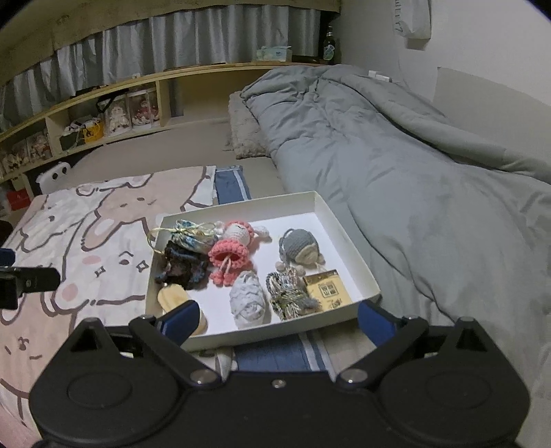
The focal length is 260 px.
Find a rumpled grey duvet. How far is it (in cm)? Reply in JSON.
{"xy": [430, 179], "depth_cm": 40.5}
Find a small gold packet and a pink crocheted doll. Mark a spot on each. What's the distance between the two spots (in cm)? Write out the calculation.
Small gold packet: at (325, 288), depth ≈ 35.3 cm
Pink crocheted doll: at (232, 253), depth ≈ 38.7 cm
Gap across the image ≈ 14.4 cm
Depth gap = 38.7 - 35.3 = 3.4 cm
Straight-line distance = sqrt(gap across the image^2 + depth gap^2) = sqrt(14.4^2 + 3.4^2) = 14.8 cm
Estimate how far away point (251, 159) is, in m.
0.86
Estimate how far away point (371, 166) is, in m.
0.46
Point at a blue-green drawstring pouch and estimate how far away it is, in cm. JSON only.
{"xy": [191, 234], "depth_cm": 38.3}
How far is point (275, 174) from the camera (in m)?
0.77
